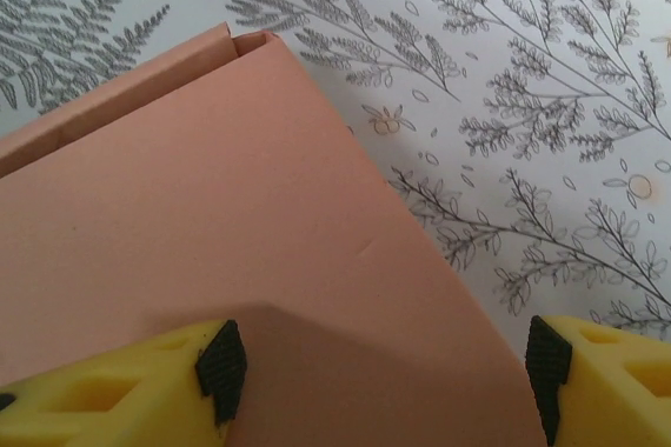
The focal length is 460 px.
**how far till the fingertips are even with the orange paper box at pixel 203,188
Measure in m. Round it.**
Roughly 0.02 metres ahead of the tips.

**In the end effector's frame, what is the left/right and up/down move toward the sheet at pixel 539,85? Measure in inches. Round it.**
To line the gripper up with the sheet at pixel 539,85 in its own frame, it should move 2 inches to the right and 1 inch up.

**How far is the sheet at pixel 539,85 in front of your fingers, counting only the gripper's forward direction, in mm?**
99 millimetres from the fingertips.

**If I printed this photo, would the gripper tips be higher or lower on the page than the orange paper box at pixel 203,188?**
The gripper tips are lower in the photo.

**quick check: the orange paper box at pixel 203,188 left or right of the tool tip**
For the orange paper box at pixel 203,188, it's left.

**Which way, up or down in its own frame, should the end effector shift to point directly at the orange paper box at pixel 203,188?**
In the end effector's frame, pointing straight at the orange paper box at pixel 203,188 requires the gripper to move up.

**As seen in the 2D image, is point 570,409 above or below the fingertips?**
Point 570,409 appears below the fingertips in the 2D image.

